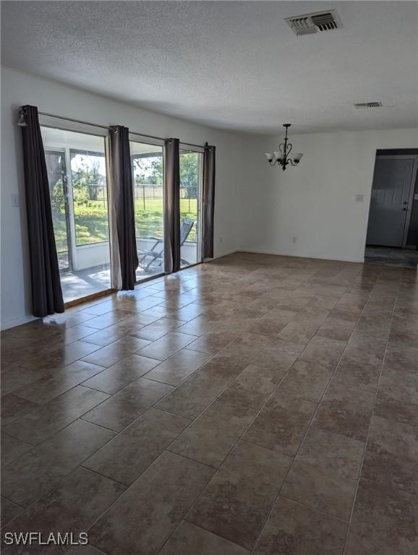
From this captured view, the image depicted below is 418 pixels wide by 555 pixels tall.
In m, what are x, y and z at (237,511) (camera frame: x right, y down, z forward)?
(0.13, 1.07, 1.70)

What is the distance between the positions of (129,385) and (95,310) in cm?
188

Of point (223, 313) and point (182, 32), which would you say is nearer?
point (182, 32)

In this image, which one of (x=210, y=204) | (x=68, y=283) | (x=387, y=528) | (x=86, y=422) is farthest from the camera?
(x=210, y=204)

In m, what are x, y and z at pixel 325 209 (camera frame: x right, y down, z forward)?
(2.40, -1.41, 7.68)

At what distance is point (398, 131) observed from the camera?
681 cm

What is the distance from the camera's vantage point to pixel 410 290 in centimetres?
554

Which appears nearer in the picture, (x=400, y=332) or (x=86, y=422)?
(x=86, y=422)

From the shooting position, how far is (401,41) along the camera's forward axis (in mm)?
2703

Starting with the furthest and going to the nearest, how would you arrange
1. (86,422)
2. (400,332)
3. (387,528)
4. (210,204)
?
1. (210,204)
2. (400,332)
3. (86,422)
4. (387,528)

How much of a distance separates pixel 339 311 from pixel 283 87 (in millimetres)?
2612

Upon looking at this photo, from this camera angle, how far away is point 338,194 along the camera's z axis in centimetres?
750

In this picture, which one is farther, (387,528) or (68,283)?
(68,283)

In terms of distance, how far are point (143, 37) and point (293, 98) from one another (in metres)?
2.36

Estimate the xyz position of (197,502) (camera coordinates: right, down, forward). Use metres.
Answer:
(-0.05, 1.05, 1.74)

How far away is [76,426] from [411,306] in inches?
168

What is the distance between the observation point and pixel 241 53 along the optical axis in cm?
297

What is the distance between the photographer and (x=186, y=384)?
2.78m

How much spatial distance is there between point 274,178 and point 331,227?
63.8 inches

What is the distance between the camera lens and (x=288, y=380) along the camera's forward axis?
2.85 metres

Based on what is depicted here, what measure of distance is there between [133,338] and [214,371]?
39.3 inches

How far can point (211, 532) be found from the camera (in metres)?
1.59

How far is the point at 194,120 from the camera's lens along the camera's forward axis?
6.03 metres
